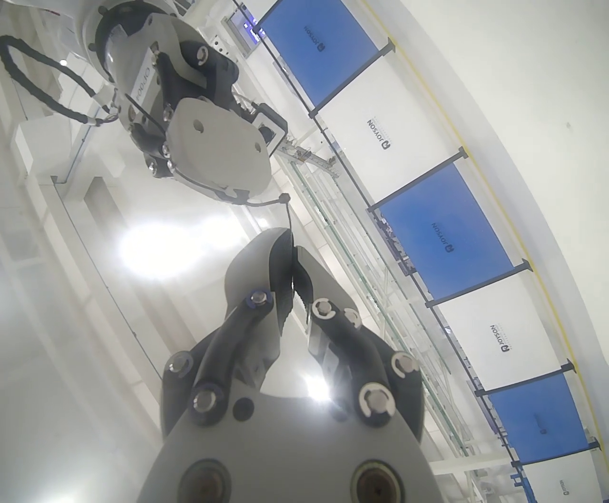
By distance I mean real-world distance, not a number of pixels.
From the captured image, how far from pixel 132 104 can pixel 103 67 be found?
0.06 metres

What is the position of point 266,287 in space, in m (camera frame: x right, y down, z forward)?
(-0.012, 0.015, 0.094)

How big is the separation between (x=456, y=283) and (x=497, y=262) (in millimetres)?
497

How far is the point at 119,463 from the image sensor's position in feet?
10.85

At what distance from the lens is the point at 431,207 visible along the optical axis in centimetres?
266.8

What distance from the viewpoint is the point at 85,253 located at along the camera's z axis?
4.43 meters

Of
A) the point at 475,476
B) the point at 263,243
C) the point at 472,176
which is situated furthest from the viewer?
the point at 475,476

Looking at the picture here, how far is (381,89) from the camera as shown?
2.59m

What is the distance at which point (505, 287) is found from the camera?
2.55 metres

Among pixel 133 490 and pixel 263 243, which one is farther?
pixel 133 490

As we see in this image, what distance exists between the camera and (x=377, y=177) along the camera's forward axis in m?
2.80

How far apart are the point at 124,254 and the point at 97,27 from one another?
607.0 cm

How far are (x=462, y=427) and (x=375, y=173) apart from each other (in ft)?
18.38

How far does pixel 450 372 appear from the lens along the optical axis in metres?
4.54

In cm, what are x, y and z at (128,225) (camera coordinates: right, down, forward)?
(-366.6, -55.9, 486.7)

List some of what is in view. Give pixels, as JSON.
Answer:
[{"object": "zip tie", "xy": [289, 221]}]

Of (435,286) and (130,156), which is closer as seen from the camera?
(435,286)

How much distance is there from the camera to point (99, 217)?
4992 millimetres
